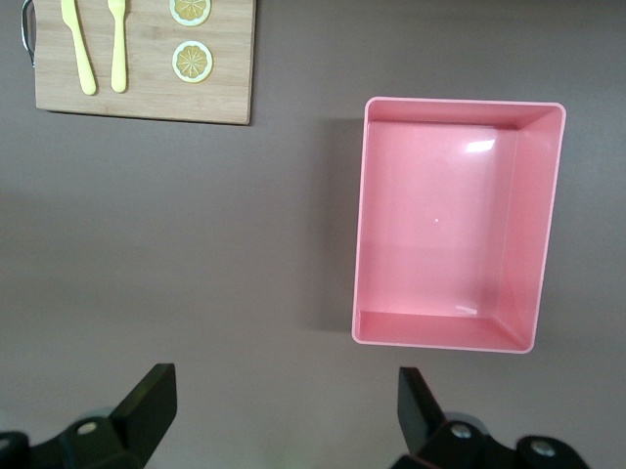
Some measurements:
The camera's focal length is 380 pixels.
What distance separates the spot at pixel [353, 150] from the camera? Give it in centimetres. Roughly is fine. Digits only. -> 57
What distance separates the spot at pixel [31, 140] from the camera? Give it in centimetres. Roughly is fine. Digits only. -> 61
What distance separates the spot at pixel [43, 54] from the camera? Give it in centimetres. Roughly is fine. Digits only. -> 58
